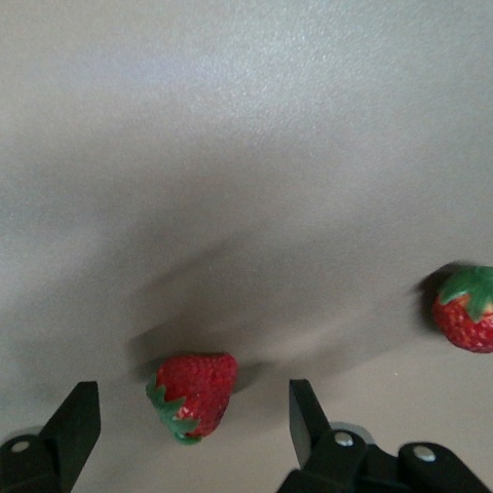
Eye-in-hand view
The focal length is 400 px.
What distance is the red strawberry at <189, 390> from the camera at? 0.145 m
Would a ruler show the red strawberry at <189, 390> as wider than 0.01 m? yes
